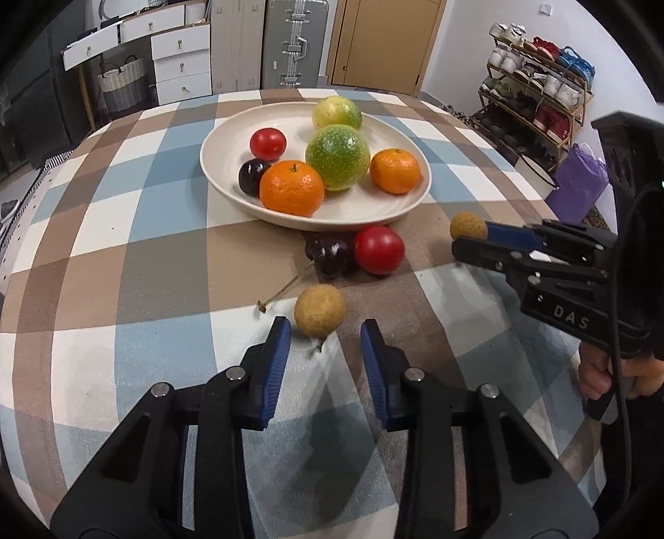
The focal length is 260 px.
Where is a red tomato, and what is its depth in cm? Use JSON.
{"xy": [379, 246], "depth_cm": 14.3}
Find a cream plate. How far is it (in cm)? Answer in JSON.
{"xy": [363, 205], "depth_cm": 19.6}
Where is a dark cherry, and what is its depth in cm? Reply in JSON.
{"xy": [252, 171], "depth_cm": 17.1}
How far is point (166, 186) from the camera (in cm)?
19.0
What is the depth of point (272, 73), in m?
1.30
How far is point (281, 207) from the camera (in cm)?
15.5
